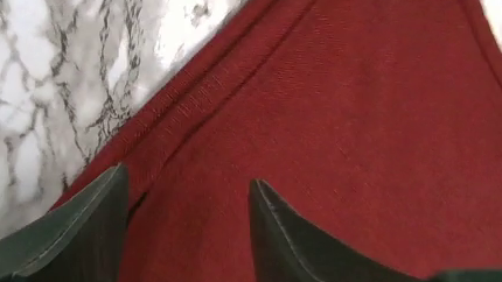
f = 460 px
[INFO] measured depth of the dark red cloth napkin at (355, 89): 22 cm.
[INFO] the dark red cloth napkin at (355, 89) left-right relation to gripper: Right.
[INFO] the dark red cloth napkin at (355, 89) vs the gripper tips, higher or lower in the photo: Higher.
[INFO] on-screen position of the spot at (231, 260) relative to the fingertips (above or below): Below.
